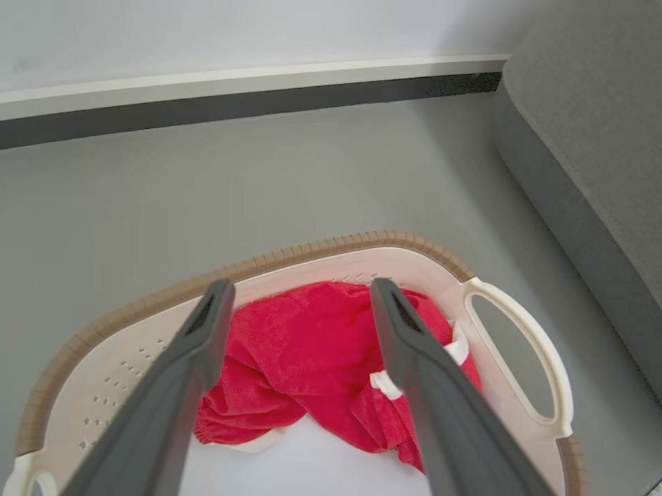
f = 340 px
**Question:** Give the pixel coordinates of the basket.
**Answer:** [266, 258]

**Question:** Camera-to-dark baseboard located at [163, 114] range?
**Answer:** About 41.3 cm

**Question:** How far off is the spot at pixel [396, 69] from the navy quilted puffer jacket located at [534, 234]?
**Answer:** I'd need a view that shows the navy quilted puffer jacket, and this one doesn't.

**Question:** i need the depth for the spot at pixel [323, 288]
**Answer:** About 25.6 cm

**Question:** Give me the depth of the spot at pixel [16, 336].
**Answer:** About 26.9 cm

